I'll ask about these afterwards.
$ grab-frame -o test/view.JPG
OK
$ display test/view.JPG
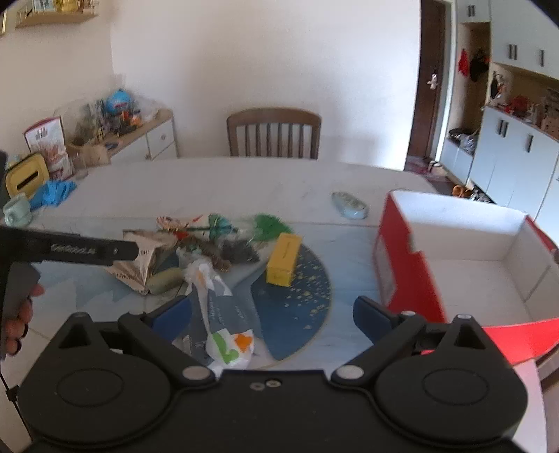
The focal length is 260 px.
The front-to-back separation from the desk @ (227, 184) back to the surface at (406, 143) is 27.1 in.
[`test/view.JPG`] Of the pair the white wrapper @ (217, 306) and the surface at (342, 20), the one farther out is the surface at (342, 20).
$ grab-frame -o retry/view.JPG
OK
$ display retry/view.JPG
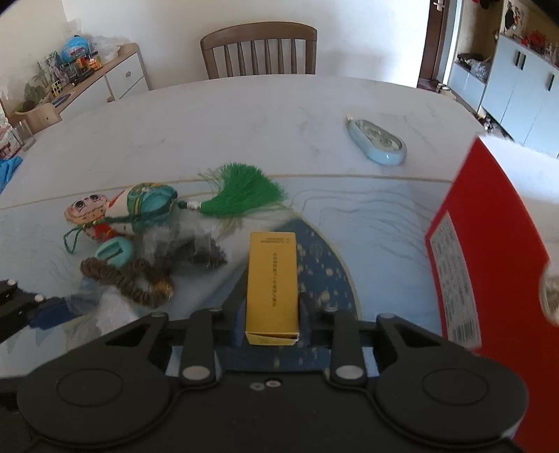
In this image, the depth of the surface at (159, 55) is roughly 34.5 in.
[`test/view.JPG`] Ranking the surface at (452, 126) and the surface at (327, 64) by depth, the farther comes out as the surface at (452, 126).
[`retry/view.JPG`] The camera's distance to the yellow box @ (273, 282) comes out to 5.5 in.
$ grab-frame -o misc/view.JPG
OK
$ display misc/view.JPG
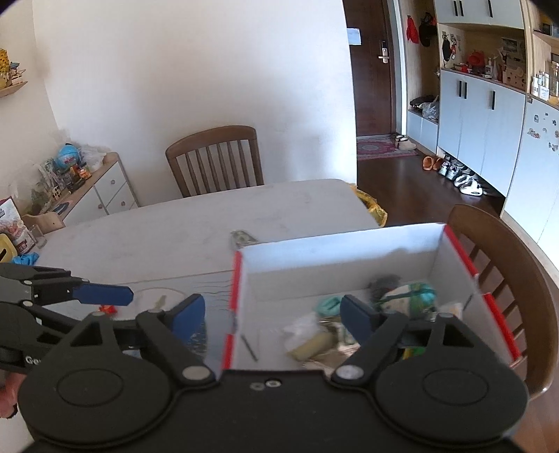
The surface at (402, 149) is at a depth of 98.5 in.
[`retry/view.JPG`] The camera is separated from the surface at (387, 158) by 10.0 in.
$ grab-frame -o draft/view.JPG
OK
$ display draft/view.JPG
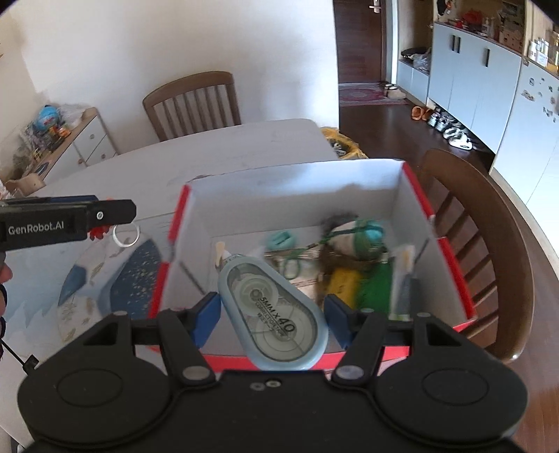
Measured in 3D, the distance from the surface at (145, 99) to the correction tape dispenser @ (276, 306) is 49.4 in.
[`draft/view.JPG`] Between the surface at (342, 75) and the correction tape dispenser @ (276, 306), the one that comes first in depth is the correction tape dispenser @ (276, 306).
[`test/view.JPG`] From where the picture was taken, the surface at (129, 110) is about 41.3 in away.
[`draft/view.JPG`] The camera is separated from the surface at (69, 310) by 13.4 in.
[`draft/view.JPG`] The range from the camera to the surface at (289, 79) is 44.4 in.
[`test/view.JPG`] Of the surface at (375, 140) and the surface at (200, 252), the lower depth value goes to the surface at (200, 252).
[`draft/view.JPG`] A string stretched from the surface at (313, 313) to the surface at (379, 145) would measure 78.6 in.
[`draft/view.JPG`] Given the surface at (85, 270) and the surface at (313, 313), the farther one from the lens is the surface at (85, 270).
